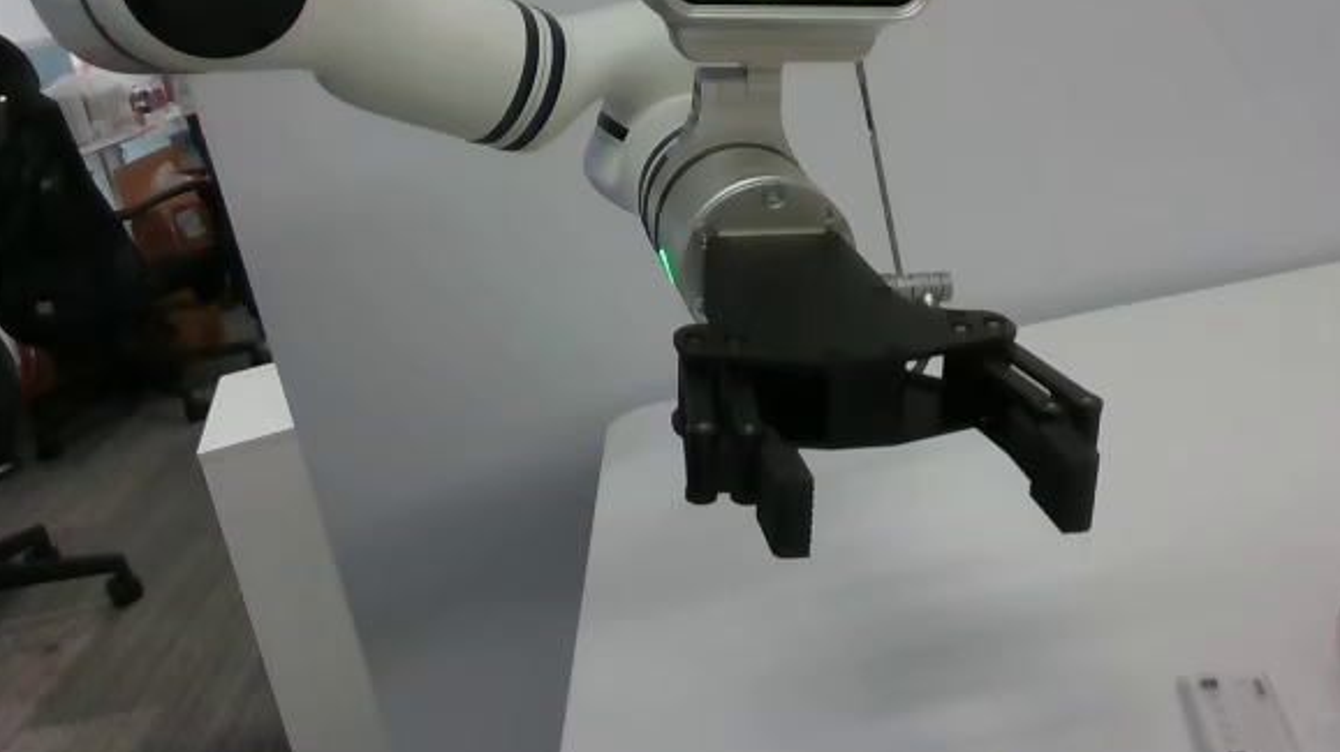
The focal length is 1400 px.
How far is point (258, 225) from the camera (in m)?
0.820
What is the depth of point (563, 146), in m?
0.813
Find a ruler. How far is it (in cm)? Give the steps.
Location: (1237, 718)
Opposite edges: (1197, 747), (1286, 720)
Size in the image = sqrt((1286 - 1197)**2 + (747 - 720)**2) = 93 px
Real size ~ 3.0 cm
Distance = focal length * real size / size in the image = 1400 * 3.0 / 93 = 45.2 cm
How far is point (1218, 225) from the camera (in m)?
0.863
